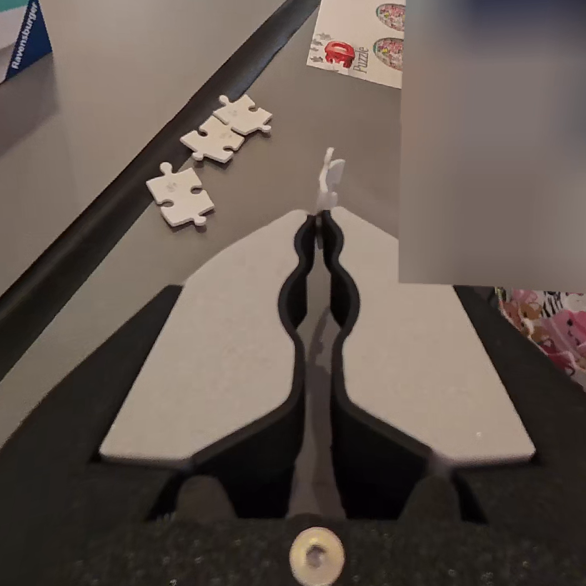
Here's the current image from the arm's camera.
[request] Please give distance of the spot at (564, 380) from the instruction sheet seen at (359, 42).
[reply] 33 centimetres
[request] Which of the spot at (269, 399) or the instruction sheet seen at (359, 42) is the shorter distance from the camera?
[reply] the spot at (269, 399)
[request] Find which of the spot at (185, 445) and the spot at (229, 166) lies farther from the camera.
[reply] the spot at (229, 166)
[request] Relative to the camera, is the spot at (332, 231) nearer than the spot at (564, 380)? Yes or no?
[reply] no
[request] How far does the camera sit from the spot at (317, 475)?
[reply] 17 centimetres
